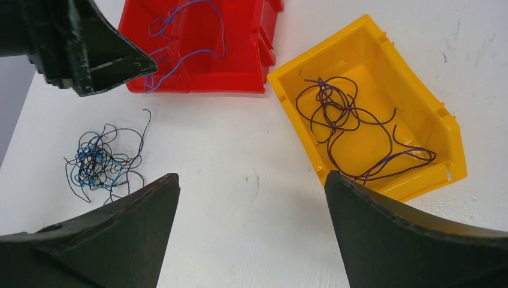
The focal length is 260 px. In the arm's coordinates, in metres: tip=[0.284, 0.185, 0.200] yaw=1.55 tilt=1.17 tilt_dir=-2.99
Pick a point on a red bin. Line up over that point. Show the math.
Red bin: pixel (239, 66)
Where the gripper would land: (311, 196)
Error right in the image ≈ -0.096 m
Error up in the image ≈ 0.196 m
Image right, in the arm's axes = (cos(yaw), sin(yaw)) = (cos(1.55), sin(1.55)) = (0.021, 1.000)
Image up, in the arm's axes = (-sin(yaw), cos(yaw)) = (-1.000, 0.021)
Move = error right * image right + error up * image up = -0.096 * (0.021, 1.000) + 0.196 * (-1.000, 0.021) = (-0.198, -0.092) m
Goal = tip + move = (0.284, 0.185) + (-0.198, -0.092) = (0.086, 0.093) m
Distance to move = sqrt((-0.198)^2 + (-0.092)^2) = 0.218 m
Lined up before moving (within 0.02 m)? 0.218 >= 0.02, so no
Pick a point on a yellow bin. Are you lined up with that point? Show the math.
Yellow bin: pixel (443, 150)
Where the gripper would land: (311, 196)
Error right in the image ≈ 0.132 m
Error up in the image ≈ 0.037 m
Image right, in the arm's axes = (cos(yaw), sin(yaw)) = (cos(1.55), sin(1.55)) = (0.021, 1.000)
Image up, in the arm's axes = (-sin(yaw), cos(yaw)) = (-1.000, 0.021)
Move = error right * image right + error up * image up = 0.132 * (0.021, 1.000) + 0.037 * (-1.000, 0.021) = (-0.034, 0.133) m
Goal = tip + move = (0.284, 0.185) + (-0.034, 0.133) = (0.250, 0.318) m
Distance to move = sqrt((-0.034)^2 + 0.133^2) = 0.137 m
Lined up (within 0.02 m)? 0.137 >= 0.02, so no
